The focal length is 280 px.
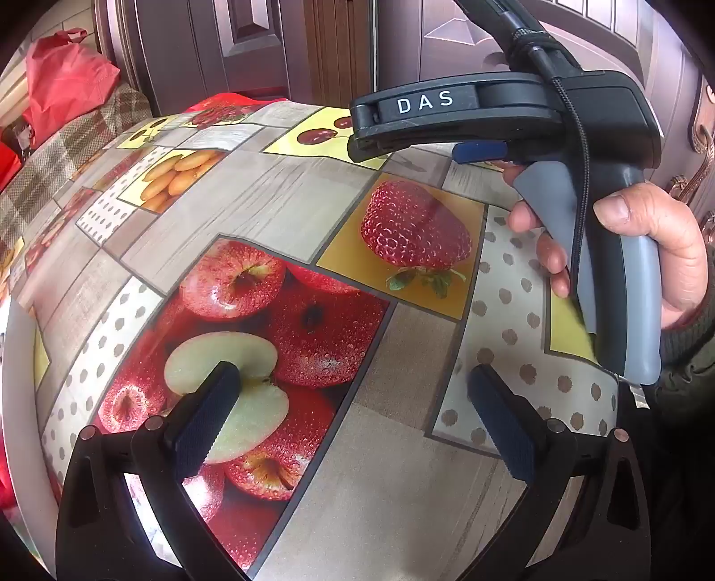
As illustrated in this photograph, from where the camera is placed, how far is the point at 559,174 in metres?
0.087

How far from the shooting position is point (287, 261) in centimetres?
14.7

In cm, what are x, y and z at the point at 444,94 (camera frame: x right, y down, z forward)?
(3.2, -7.0, 7.5)

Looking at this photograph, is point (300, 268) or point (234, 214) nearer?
point (300, 268)

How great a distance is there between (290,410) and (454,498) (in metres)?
0.077

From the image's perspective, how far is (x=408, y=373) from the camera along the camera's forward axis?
4.43 inches

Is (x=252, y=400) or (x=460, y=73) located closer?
(x=252, y=400)

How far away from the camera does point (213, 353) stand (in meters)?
0.117

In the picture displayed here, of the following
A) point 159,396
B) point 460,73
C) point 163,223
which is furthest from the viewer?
point 460,73

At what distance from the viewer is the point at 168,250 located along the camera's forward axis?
0.160 meters

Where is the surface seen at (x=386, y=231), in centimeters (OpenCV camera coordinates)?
(1.9, -3.6, 15.9)

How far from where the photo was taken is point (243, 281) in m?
0.140

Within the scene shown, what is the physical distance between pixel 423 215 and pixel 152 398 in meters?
0.188

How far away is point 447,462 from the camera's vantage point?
8.9 centimetres

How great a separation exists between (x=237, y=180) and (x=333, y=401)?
189 millimetres

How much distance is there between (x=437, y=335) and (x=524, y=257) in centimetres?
8.3

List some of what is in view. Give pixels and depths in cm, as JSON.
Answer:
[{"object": "bench", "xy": [402, 492], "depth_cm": 8.4}]

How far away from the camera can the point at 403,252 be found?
0.150 m
